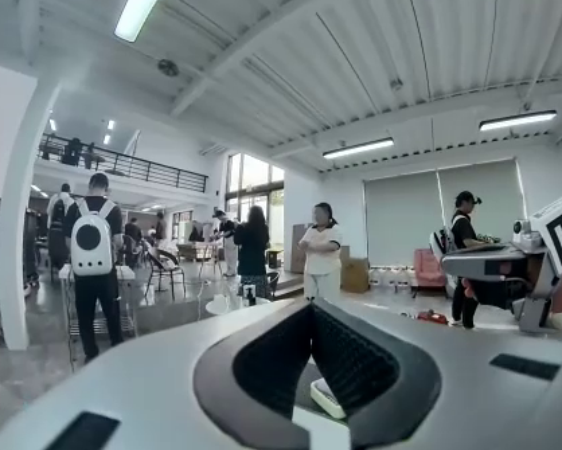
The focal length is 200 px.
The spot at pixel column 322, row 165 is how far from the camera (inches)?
178.8 inches

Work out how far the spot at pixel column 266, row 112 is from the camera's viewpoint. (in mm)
2496 millimeters

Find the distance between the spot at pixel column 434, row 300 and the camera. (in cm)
280.6 centimeters

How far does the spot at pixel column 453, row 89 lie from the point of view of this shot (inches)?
60.8 inches

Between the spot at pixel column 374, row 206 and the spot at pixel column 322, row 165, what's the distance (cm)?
153.9 centimeters

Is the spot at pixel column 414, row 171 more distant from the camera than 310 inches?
no

